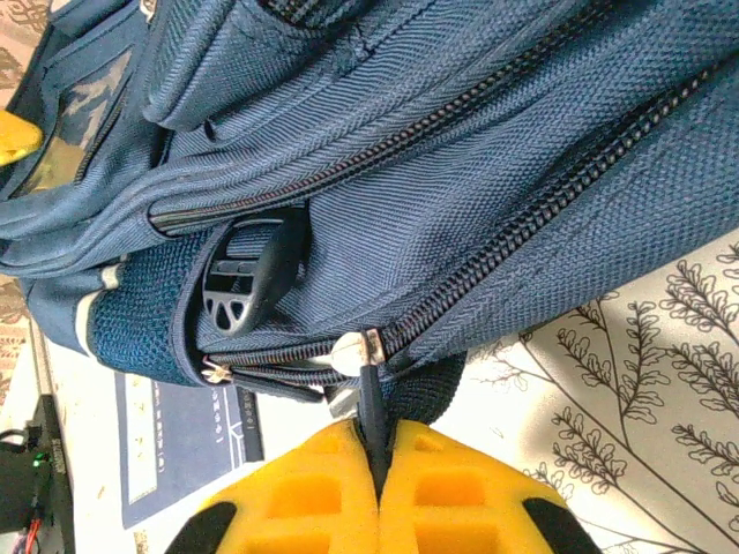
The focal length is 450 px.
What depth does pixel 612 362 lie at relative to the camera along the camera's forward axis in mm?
104

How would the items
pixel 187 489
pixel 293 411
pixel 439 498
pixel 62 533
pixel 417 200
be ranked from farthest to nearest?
pixel 62 533, pixel 187 489, pixel 293 411, pixel 417 200, pixel 439 498

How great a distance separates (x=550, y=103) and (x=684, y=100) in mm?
21

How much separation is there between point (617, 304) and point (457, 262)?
1.71 inches

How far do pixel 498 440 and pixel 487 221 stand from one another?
6.4cm

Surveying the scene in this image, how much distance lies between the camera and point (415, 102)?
0.288ft

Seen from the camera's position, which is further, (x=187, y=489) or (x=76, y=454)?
(x=76, y=454)

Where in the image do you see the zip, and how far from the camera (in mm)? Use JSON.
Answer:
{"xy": [509, 239], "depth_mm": 86}

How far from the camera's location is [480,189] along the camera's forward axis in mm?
87

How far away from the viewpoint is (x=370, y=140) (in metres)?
0.096

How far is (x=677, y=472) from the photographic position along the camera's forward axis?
3.62 inches

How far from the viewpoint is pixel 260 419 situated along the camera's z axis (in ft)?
0.638

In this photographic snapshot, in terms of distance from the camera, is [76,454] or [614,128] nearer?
[614,128]

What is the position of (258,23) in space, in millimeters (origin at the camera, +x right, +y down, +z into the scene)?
(-24, -53, 94)

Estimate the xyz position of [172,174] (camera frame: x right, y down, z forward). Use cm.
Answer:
(-6.3, -3.2, 14.1)

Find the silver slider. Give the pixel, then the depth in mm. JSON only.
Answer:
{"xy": [356, 350], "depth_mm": 99}

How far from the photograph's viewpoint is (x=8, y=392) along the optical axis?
2.072 feet

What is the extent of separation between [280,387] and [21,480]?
0.373 m

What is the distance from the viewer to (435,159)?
3.70 inches
